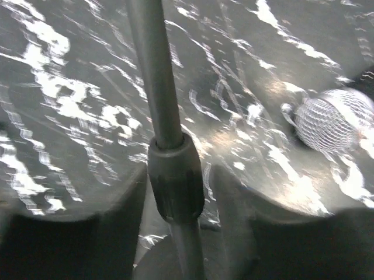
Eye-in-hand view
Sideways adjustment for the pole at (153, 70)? Left 0.8 cm.
